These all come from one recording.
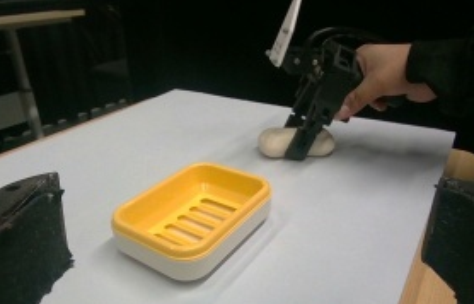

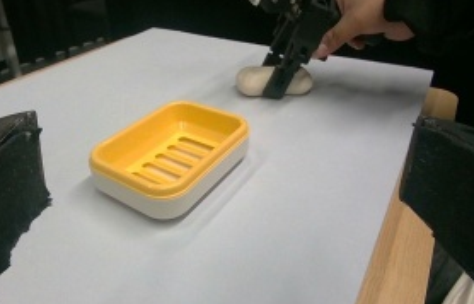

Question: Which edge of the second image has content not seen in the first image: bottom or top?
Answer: Bottom

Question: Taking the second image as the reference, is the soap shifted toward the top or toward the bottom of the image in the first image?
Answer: Toward the bottom

